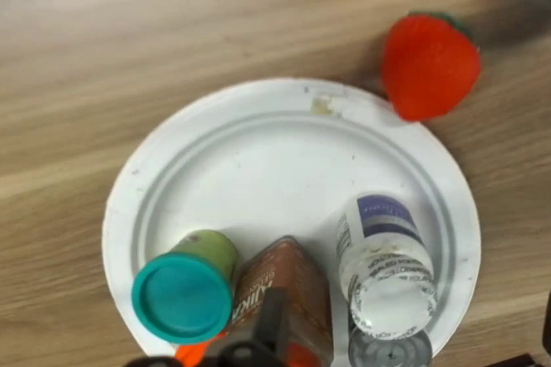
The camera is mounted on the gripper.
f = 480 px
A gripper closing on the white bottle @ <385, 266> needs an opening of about 1.7 inches.
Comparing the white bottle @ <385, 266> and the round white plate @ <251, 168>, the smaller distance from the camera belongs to the white bottle.
